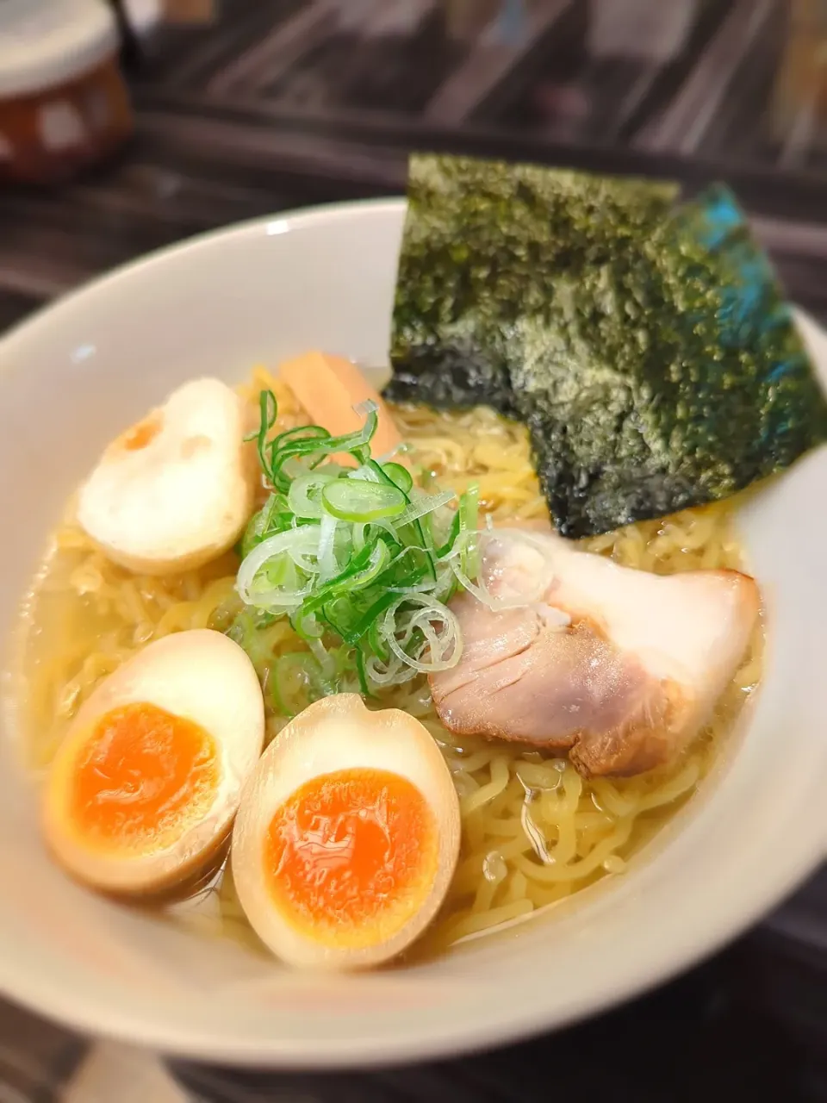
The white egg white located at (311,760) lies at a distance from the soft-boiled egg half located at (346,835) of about 17 millimetres.
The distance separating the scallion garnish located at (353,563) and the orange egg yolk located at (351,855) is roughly 60 millimetres.
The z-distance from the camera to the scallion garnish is 243 millimetres.
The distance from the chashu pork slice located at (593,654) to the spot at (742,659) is 33 millimetres.
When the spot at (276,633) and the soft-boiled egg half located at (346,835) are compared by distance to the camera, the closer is the soft-boiled egg half located at (346,835).
